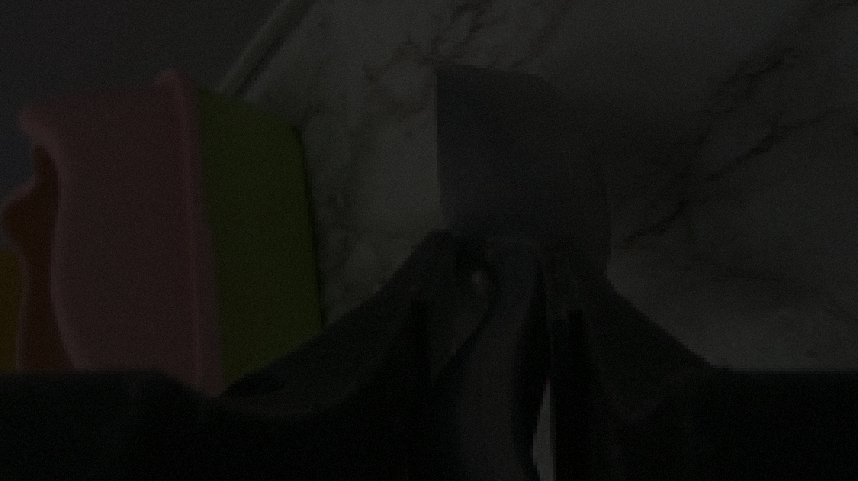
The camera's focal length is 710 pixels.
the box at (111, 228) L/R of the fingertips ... Left.
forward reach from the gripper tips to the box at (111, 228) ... 13 cm.
